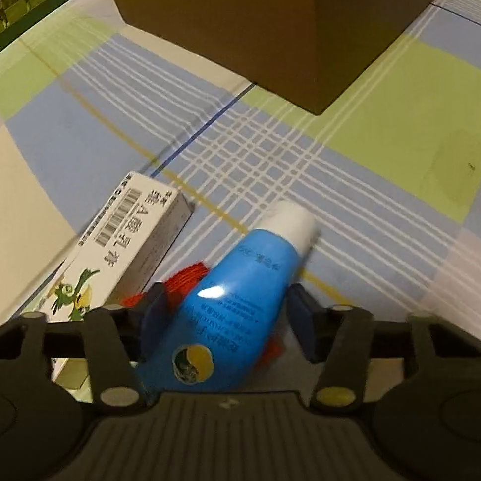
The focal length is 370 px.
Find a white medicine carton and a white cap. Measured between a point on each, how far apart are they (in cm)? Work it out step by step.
White medicine carton: pixel (130, 244), depth ≈ 18.7 cm
White cap: pixel (290, 222), depth ≈ 17.5 cm
Gap in the image plane ≈ 8.1 cm
Depth gap = 18.7 − 17.5 = 1.2 cm
Total distance = √(gap in the image plane² + depth gap²) = √(8.1² + 1.2²) = 8.2 cm
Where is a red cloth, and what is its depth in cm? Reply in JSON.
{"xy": [184, 279], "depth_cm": 17.7}
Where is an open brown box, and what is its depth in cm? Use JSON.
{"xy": [287, 6], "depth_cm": 17.9}
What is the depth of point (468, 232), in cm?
17.8
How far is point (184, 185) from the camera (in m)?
0.230
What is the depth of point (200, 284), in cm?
16.0
